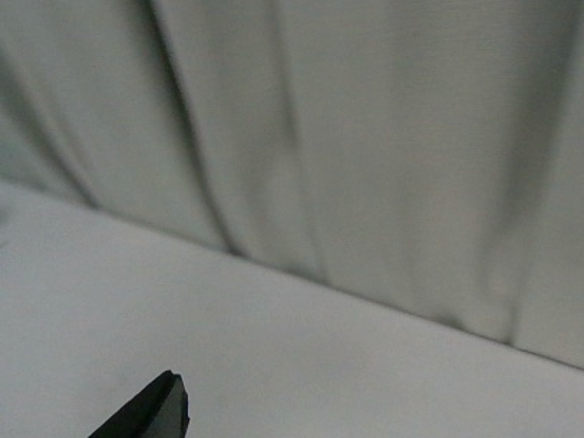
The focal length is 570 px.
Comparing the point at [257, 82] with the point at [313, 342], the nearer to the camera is the point at [257, 82].
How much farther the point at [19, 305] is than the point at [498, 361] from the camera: 0.114 metres.
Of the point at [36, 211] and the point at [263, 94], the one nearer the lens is the point at [263, 94].
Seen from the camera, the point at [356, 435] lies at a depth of 0.347 metres.
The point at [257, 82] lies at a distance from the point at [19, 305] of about 0.293 metres.
